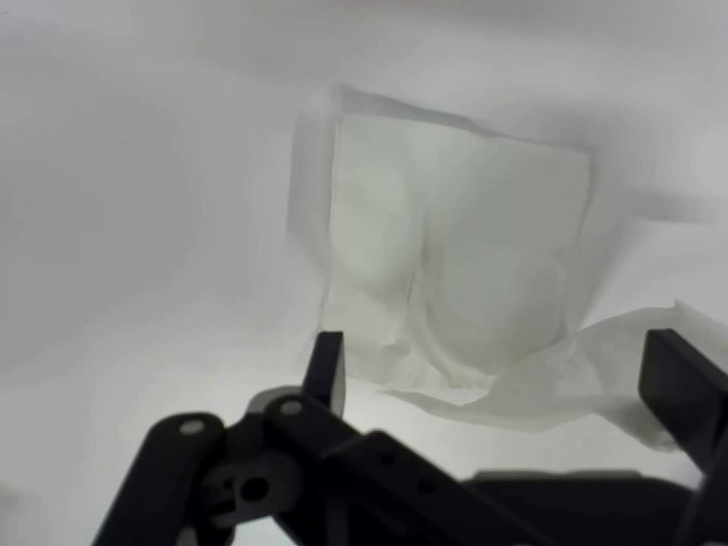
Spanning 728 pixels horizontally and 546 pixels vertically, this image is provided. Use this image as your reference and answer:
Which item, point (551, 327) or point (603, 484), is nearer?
point (603, 484)

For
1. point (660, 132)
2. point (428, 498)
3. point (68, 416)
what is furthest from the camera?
point (68, 416)

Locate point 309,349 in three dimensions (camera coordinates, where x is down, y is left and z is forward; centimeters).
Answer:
(3.7, 2.6, 26.6)

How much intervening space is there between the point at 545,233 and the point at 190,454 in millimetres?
201

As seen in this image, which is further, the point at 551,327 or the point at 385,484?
the point at 551,327

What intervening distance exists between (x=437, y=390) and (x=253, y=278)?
0.336 feet

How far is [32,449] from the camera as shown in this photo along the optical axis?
0.889ft

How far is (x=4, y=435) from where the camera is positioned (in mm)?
268

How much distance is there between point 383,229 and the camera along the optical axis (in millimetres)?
251

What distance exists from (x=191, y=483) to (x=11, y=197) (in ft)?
0.643

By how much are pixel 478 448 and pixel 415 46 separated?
196 mm

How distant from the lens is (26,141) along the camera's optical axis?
0.758 ft

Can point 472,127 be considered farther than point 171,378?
No

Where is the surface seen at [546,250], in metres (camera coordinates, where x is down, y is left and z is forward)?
(-0.011, -0.086, 0.259)

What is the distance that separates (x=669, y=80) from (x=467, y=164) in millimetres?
97

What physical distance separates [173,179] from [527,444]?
214mm

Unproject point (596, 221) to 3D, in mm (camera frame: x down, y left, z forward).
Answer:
(-24, -109, 256)

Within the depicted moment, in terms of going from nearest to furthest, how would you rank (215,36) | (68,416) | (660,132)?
1. (215,36)
2. (660,132)
3. (68,416)

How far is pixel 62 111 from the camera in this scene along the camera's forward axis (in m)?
0.229

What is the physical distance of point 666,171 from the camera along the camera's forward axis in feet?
0.826

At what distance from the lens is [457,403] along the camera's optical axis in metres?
0.271

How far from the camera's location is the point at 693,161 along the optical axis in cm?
25.1

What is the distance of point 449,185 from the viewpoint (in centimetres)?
24.7
